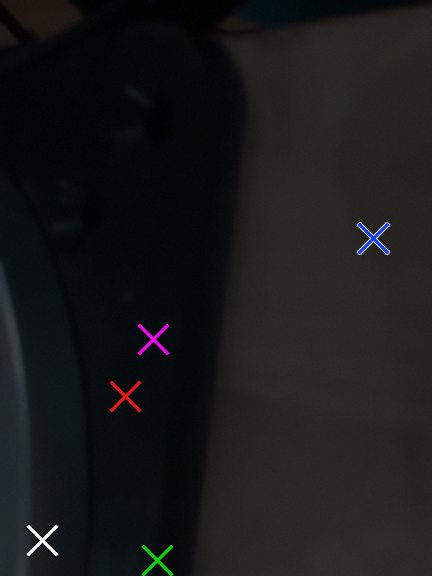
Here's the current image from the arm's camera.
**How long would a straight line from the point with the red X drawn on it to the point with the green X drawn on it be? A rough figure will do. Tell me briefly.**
Roughly 19mm.

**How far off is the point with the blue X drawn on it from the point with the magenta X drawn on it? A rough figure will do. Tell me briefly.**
Estimated: 30mm.

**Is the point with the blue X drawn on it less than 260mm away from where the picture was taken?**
yep

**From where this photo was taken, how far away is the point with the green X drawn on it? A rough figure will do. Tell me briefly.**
Looks like 124mm.

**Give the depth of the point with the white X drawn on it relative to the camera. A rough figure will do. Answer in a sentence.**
I'd say 128mm.

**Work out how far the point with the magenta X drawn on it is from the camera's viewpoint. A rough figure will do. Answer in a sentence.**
It's about 127mm away.

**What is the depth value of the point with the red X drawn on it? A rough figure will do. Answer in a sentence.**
Its depth is about 130mm.

